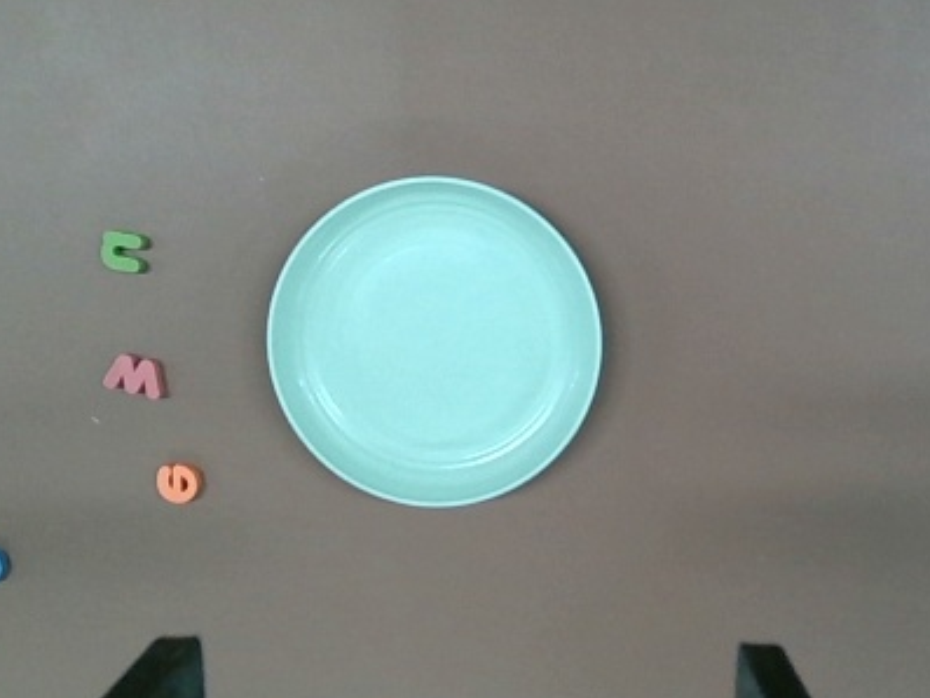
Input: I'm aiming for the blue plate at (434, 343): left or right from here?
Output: Left.
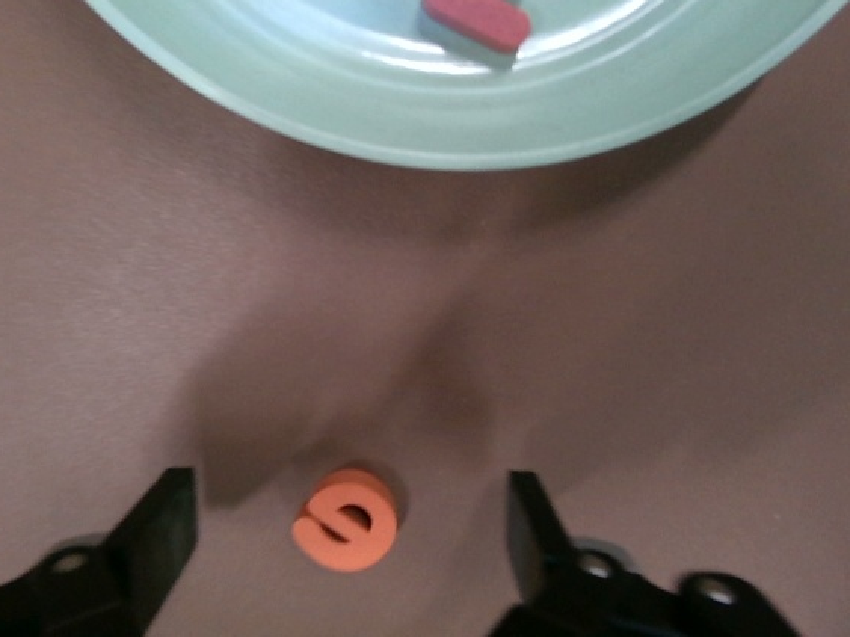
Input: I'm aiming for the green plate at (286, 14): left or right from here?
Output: Left.
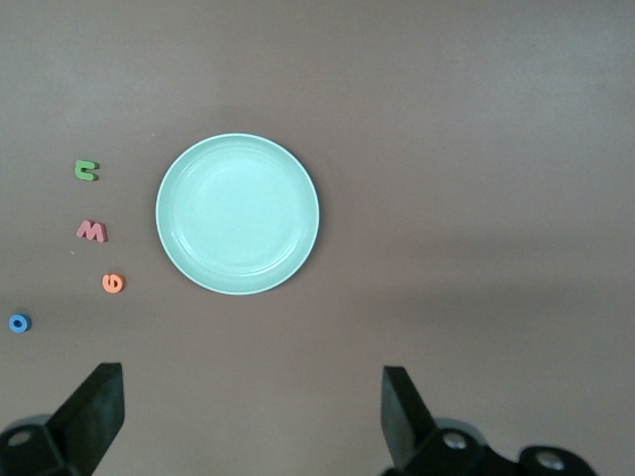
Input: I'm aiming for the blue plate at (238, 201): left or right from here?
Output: Left.
